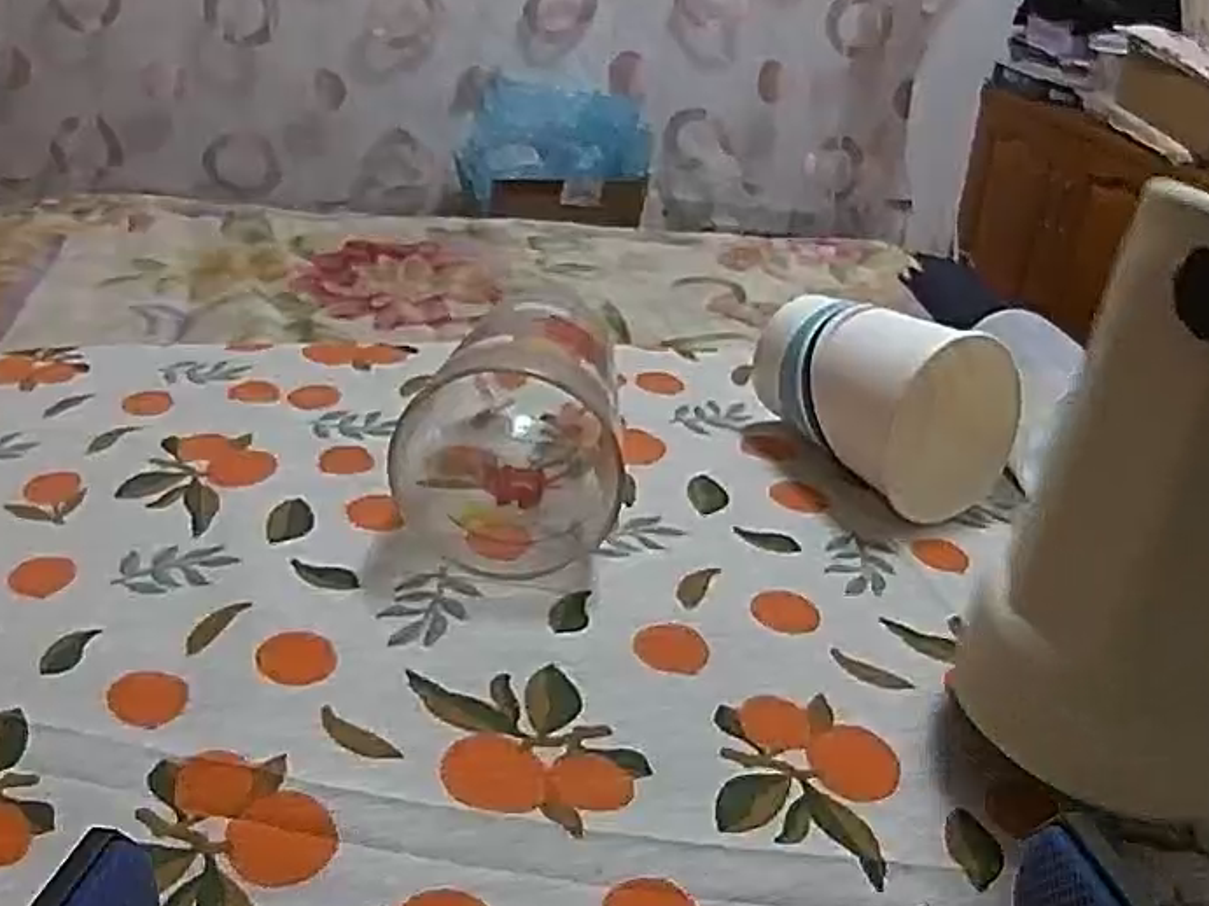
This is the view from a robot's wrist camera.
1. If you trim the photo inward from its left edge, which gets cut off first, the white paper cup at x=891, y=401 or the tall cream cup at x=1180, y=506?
the white paper cup
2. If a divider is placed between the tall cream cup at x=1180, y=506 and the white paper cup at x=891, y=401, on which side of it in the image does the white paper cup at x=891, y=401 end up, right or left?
left
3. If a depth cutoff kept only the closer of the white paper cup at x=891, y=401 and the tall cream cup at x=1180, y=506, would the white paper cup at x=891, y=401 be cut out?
yes
